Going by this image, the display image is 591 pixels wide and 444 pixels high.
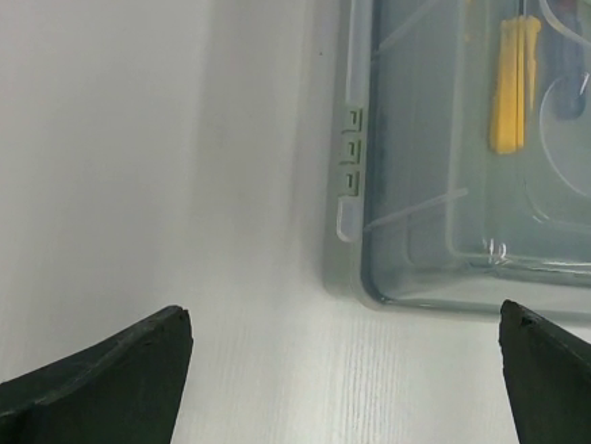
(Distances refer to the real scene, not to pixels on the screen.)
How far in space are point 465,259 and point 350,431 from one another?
22.2 centimetres

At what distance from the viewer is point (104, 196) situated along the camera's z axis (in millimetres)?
380

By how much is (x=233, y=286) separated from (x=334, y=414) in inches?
4.92

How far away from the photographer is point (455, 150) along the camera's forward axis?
0.24m

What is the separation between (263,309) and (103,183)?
0.14m

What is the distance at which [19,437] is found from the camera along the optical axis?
2.92 inches

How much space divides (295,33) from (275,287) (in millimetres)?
207

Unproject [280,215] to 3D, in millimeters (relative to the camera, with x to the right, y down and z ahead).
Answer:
(-11, -4, 409)

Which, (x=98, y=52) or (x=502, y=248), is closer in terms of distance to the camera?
(x=502, y=248)

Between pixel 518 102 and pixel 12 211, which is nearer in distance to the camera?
pixel 518 102

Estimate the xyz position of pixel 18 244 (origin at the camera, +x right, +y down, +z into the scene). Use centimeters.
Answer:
(-18.2, 1.5, 36.1)

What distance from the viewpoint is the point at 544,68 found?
25.0cm

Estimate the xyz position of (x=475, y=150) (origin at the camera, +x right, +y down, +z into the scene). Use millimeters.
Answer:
(83, -33, 240)

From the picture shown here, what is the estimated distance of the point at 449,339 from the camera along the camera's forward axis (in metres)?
0.43

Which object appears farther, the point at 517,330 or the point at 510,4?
the point at 510,4

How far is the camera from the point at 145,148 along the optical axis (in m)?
0.39

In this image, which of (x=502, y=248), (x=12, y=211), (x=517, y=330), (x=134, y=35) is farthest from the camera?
(x=134, y=35)

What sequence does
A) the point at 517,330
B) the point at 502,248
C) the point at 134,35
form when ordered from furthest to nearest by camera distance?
the point at 134,35
the point at 502,248
the point at 517,330

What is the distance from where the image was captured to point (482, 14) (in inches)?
9.96

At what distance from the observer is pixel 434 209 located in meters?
0.24

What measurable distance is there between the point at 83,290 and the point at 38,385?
29.1 cm

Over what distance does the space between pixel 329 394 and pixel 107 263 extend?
0.19 meters

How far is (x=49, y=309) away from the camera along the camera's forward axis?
1.177 feet
